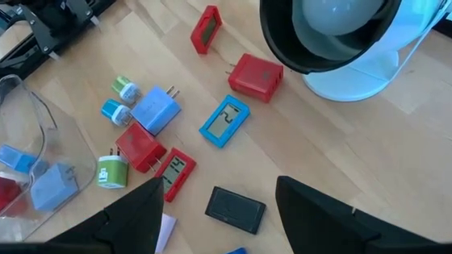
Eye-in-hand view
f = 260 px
### When laying out callouts, which side of the red block located at column 256, row 77, left or right, is nearer the gripper?
left

### Sweeping your gaze from the left side of the picture, which of the red block located at column 256, row 77 or the blue block located at column 55, row 186 would you notice later?
the red block

### In pixel coordinates where y counts downward from the top row, which of the red block located at column 256, row 77 or the blue block located at column 55, row 186 has the larger y value?
the blue block

### On which side should I place a label so it sits over the blue block located at column 55, row 186, left or right?
left

